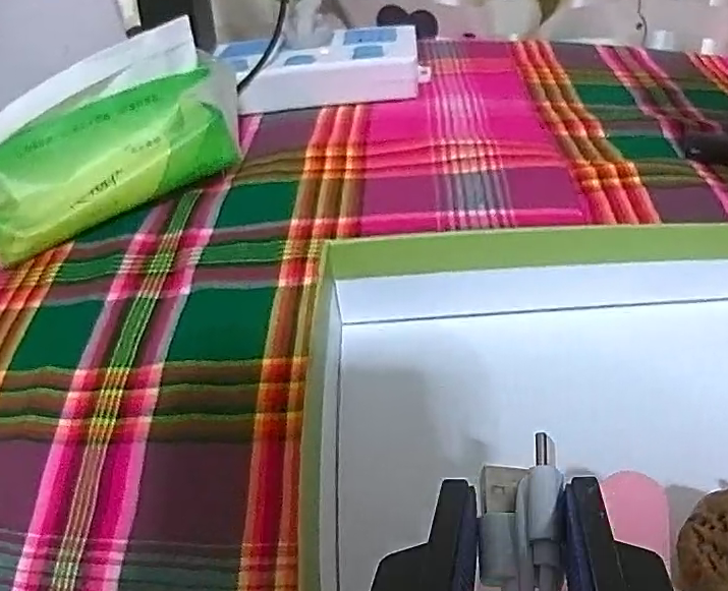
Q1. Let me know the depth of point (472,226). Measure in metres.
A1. 0.254m.

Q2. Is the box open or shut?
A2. The box is open, with its white inside showing.

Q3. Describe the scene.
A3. A black gripper holds a light-coloured cable with a USB plug over a shallow white box with a green rim. The box sits on a bright plaid cloth and also holds a pink rounded object and a brown lumpy one. Behind it are a green and white soft pack and a white power strip.

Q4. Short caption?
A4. Gripper holding a USB cable over a box

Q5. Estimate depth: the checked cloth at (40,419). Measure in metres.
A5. 0.198m.

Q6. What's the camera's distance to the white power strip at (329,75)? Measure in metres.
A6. 0.352m.

